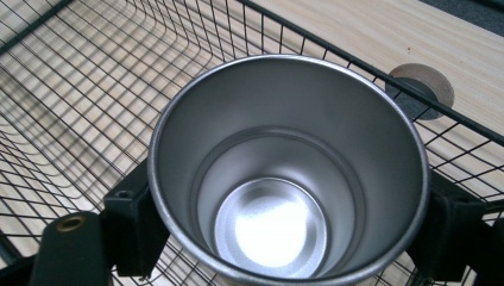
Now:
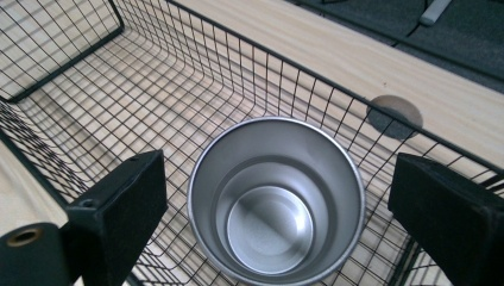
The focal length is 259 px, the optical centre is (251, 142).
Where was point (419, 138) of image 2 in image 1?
[447, 118]
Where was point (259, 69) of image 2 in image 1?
[253, 35]
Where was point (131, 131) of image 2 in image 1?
[104, 113]
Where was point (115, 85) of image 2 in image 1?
[84, 56]
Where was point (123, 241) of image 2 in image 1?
on the gripper
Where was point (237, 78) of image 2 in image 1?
[228, 44]
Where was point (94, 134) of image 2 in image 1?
[62, 117]
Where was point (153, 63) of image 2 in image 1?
[128, 27]
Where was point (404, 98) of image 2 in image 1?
[432, 67]
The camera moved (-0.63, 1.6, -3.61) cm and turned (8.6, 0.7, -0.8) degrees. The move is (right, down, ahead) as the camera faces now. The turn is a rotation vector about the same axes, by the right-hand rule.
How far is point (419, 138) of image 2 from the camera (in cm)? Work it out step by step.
Same point in image 1: (447, 118)
Lens distortion: small
Without the rotation = (447, 118) rotated by (-8.6, -0.7, 0.8) degrees = (442, 160)
Parallax in x = 442 − 419 = 23 px
Pixels from centre = 442 − 251 = 191 px
Depth = (focal length × move right − pixels from centre × move ahead) / parallax = (259 × (-0.63) − 191 × (-3.61)) / 23 = (-163.17 − (-689.51)) / 23 = 526.34 / 23 = 22.9 cm
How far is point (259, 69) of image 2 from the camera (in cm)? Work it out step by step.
Same point in image 1: (253, 35)
Lens distortion: small
Without the rotation = (253, 35) rotated by (-8.6, -0.7, 0.8) degrees = (251, 78)
Parallax in y = 78 − 69 = 9 px, too small to triangulate
Depth ≈ 26.6 cm
